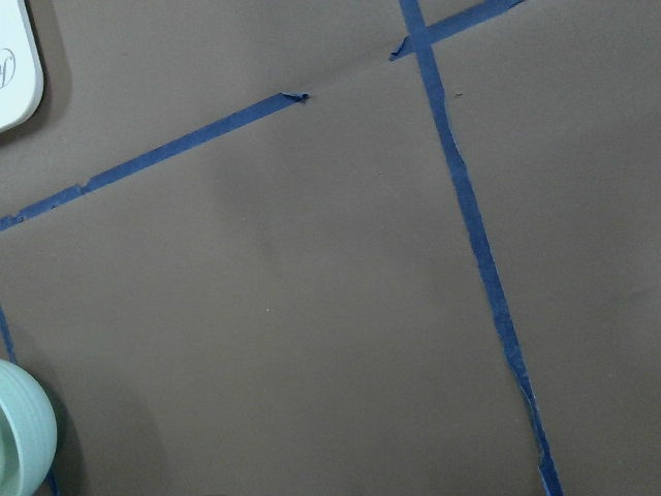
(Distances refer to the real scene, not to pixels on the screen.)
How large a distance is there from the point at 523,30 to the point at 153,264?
28.1cm

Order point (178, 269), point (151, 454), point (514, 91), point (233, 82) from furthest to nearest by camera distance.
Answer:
point (151, 454) → point (178, 269) → point (233, 82) → point (514, 91)

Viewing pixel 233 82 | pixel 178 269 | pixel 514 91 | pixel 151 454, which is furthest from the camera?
pixel 151 454

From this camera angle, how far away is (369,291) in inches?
11.76

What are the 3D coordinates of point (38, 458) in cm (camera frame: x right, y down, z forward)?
(-21.3, 15.4, 34.5)

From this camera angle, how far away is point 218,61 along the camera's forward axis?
312mm

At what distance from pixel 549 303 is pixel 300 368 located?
16.1cm

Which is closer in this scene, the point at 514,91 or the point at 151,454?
the point at 514,91

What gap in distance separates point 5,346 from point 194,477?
20.1 centimetres

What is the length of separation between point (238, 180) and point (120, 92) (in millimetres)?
111

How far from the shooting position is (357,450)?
313 mm

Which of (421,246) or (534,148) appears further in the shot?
(421,246)

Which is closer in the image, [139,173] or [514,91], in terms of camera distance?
[514,91]

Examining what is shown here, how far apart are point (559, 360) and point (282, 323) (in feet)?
0.556

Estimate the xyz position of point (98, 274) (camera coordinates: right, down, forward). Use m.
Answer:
(-0.178, 0.021, 0.364)

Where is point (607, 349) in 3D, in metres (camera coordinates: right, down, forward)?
(0.150, 0.056, 0.260)

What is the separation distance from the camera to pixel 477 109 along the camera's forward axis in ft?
0.874

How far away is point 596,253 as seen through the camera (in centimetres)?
25.6

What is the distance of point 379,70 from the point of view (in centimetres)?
28.1

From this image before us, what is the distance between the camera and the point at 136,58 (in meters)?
0.331

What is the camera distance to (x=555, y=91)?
0.253 metres

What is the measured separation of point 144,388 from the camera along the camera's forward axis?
0.364 meters

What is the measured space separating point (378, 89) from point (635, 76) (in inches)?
5.24
